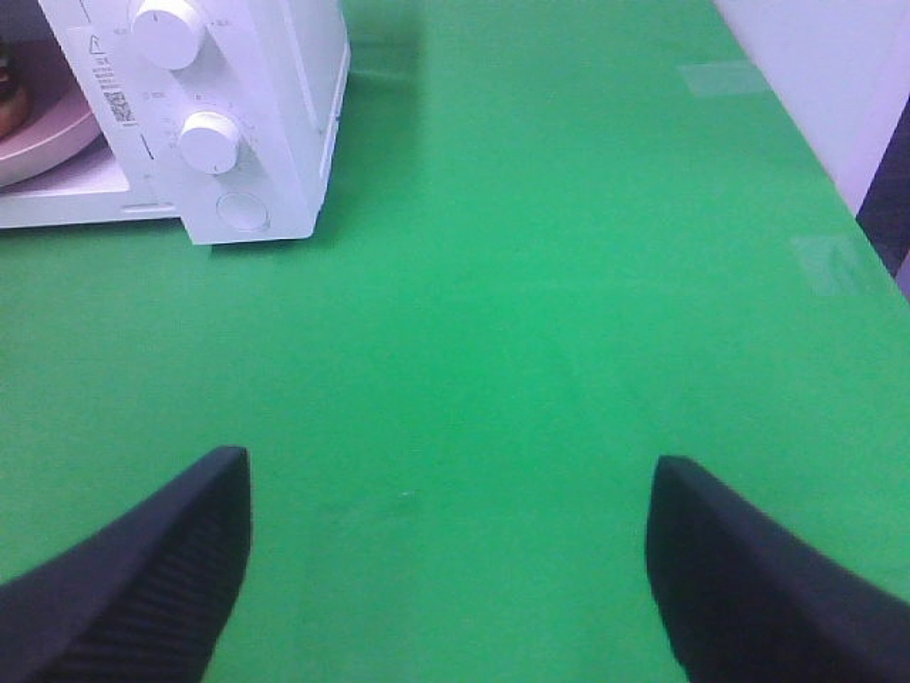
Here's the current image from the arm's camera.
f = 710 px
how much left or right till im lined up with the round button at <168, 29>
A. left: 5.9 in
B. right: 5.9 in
A. left: 5.9 in
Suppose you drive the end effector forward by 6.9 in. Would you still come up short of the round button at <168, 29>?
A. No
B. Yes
B. Yes
